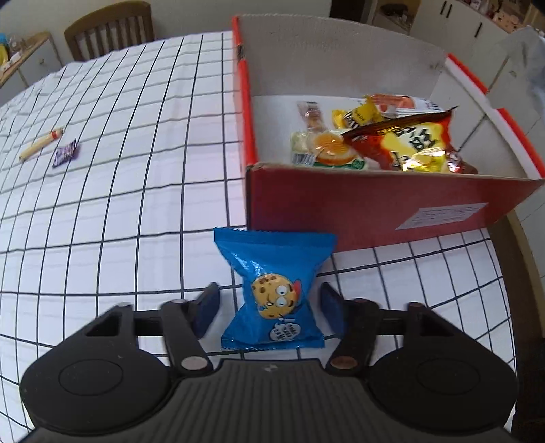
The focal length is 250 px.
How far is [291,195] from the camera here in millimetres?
110

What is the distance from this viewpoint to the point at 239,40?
153mm

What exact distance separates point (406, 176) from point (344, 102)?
23.5 cm

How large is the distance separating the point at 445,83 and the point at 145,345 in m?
0.444

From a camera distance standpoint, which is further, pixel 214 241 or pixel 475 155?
pixel 475 155

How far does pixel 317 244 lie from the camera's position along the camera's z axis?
0.138m

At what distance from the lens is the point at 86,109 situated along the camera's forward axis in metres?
0.275

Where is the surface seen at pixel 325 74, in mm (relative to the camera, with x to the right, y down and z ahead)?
(67, -184, 262)

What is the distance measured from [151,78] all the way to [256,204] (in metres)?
0.332

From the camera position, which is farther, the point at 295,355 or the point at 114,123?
the point at 114,123

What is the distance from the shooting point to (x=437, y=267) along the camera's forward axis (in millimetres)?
198

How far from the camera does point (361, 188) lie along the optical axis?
0.107 m

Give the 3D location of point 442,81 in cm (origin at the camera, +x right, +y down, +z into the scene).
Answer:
(24.0, -20.3, 24.9)

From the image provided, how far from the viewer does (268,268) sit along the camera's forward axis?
0.426ft

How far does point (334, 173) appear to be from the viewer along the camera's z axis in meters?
0.095

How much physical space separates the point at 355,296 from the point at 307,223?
0.086 meters

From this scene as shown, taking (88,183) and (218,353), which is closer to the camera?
(218,353)

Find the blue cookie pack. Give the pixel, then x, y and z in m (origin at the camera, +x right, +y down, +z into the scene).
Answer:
(273,290), at (0.002, 0.032, 0.126)
